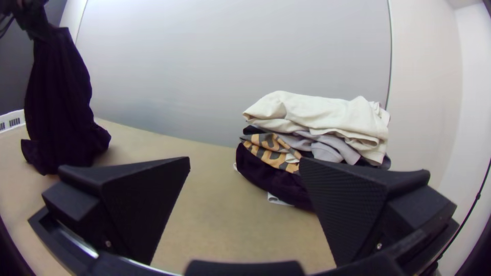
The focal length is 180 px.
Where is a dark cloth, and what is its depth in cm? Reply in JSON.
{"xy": [275, 180], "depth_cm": 31.3}
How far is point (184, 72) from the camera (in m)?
0.674
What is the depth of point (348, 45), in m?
0.596
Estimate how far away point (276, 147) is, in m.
0.358
